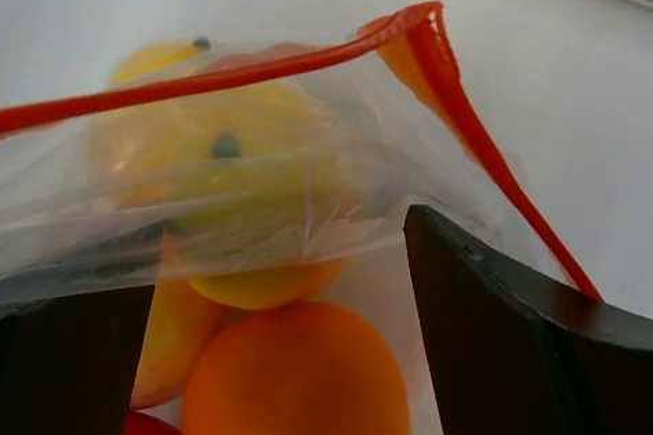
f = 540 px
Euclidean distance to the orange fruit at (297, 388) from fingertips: 5.2 cm
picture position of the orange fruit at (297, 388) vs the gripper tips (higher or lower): lower
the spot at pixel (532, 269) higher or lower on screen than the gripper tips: lower
